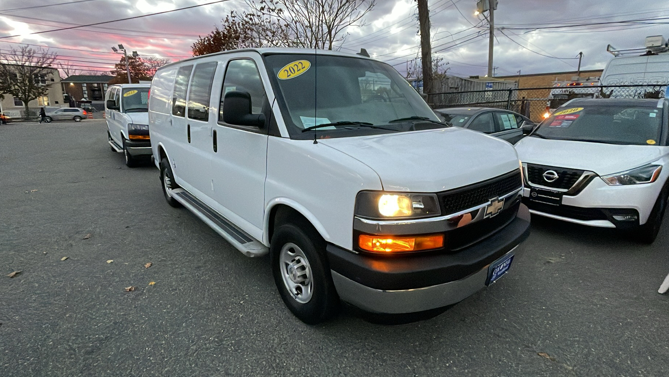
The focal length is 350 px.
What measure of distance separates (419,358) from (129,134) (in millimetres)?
8364

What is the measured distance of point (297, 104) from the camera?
8.87 feet

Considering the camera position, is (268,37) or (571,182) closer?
(571,182)

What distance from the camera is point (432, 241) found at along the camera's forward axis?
2.08 m

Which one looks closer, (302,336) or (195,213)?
(302,336)

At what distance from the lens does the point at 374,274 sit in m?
1.99

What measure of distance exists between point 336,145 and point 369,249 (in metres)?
0.72

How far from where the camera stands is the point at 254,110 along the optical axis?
293 cm

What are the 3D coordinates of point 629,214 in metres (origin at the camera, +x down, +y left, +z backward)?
(0.28, -3.21, -3.85)

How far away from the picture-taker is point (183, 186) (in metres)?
4.66

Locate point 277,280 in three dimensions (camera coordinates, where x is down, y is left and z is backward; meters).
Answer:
(0.75, 0.47, -2.87)

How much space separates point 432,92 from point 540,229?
8.91 metres

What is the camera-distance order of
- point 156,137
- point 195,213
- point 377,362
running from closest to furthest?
1. point 377,362
2. point 195,213
3. point 156,137

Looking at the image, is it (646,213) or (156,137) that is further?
(156,137)

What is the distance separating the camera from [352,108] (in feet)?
9.53

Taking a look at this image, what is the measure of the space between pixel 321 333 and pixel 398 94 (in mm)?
2270

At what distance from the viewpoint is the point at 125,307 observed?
9.57 ft

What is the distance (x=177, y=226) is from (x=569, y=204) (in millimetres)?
4938

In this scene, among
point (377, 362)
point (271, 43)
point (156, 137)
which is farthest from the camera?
point (271, 43)

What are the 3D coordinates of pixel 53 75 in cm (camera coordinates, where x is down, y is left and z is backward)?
(-2030, 5032, -6197)

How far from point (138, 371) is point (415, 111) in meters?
2.98

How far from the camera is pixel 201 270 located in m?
3.57

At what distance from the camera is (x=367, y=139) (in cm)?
247
